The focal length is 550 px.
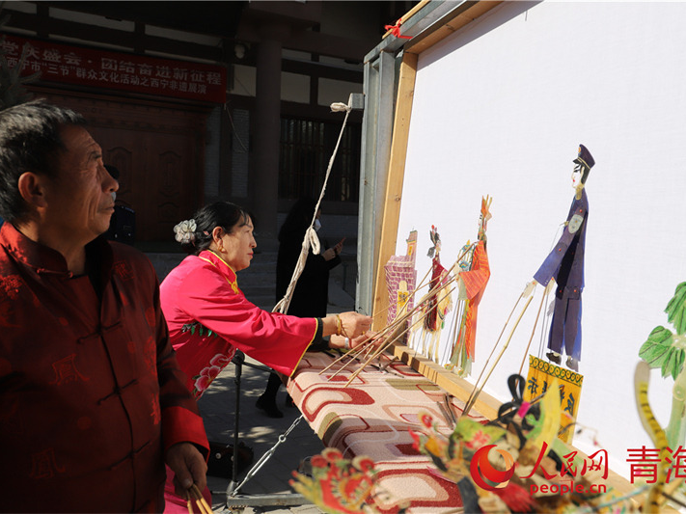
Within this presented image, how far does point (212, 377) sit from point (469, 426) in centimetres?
163

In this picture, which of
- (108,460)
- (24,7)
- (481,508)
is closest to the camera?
(481,508)

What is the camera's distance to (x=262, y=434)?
139 inches

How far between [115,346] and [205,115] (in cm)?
793

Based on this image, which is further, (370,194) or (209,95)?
(209,95)

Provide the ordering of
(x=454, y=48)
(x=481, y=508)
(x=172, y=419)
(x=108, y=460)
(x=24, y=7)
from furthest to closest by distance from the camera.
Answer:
(x=24, y=7), (x=454, y=48), (x=172, y=419), (x=108, y=460), (x=481, y=508)

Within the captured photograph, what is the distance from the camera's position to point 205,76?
26.5ft

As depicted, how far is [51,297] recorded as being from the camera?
1039 mm

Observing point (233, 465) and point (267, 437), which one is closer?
point (233, 465)

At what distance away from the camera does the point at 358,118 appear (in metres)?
9.73

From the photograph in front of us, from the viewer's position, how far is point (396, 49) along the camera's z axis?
221 centimetres

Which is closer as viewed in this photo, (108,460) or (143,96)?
(108,460)

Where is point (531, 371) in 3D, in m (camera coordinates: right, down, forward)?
(0.46, 0.28, 1.33)

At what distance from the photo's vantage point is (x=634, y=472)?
979 mm

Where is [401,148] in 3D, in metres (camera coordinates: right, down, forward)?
(0.24, -0.44, 2.19)

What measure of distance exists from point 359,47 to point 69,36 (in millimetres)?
4206

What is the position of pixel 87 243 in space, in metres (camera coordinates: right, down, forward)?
(-0.54, -0.03, 1.16)

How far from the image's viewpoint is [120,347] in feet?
3.68

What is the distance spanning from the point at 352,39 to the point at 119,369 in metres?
8.68

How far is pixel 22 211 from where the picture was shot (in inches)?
41.0

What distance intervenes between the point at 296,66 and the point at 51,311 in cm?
869

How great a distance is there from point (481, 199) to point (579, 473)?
0.79 meters

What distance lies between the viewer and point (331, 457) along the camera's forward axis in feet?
2.54
